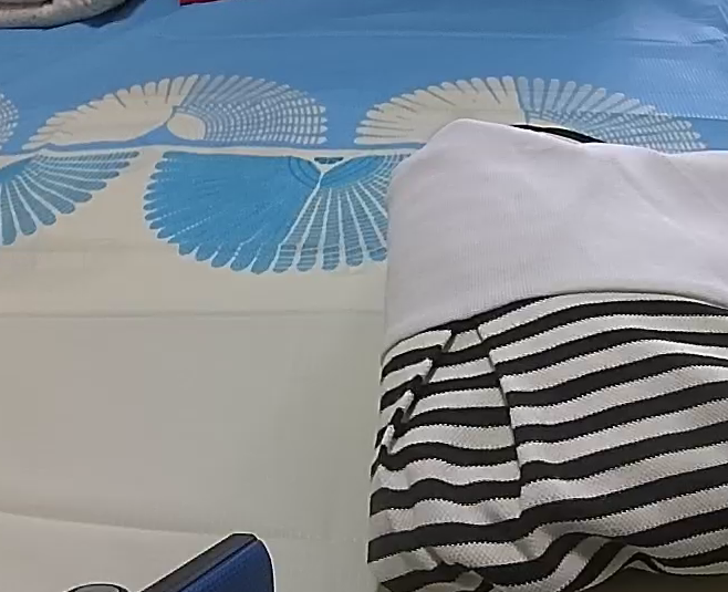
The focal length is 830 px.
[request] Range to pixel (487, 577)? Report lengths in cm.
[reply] 26.8
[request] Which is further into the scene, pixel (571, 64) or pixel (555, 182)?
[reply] pixel (571, 64)
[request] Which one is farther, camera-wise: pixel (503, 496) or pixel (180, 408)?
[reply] pixel (180, 408)
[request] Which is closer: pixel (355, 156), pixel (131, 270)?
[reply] pixel (131, 270)
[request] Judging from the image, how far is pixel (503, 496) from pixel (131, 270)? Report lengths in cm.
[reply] 32.4
